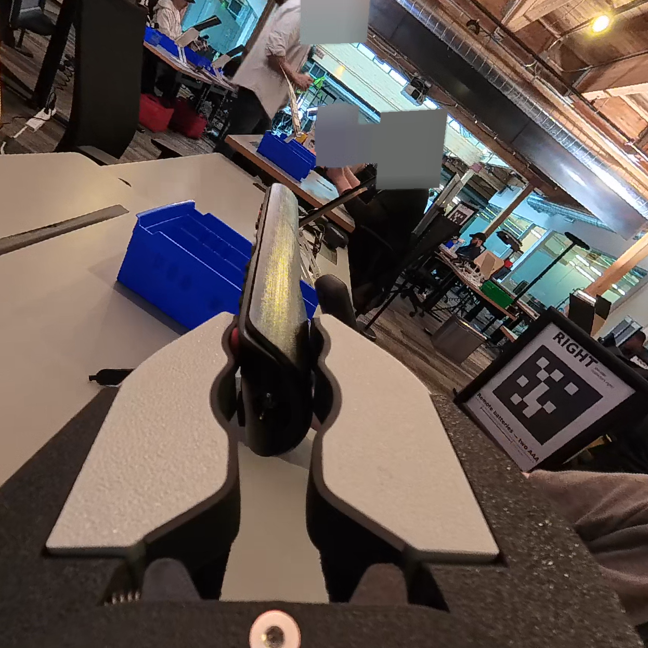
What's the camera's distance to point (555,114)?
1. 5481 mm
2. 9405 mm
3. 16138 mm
1
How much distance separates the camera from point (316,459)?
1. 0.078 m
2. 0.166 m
1
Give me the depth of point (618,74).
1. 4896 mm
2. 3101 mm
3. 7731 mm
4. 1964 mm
1
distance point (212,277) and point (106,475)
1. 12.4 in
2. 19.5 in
2
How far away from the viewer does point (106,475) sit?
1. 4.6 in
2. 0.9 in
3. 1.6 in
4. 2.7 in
4
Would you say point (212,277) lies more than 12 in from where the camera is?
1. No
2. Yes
2
